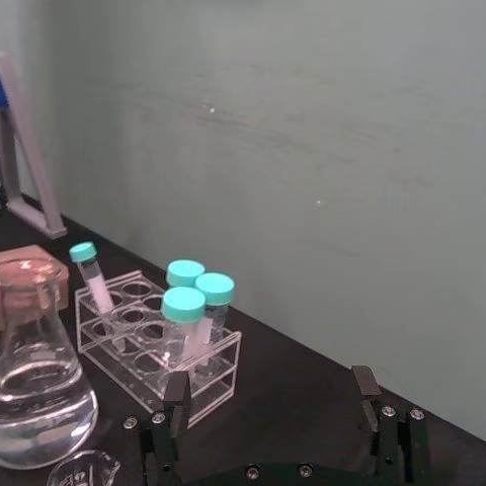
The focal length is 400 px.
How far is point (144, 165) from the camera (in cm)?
112.3
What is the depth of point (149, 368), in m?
0.427
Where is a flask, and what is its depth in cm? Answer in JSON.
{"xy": [33, 375], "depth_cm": 28.6}
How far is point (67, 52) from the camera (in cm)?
119.7
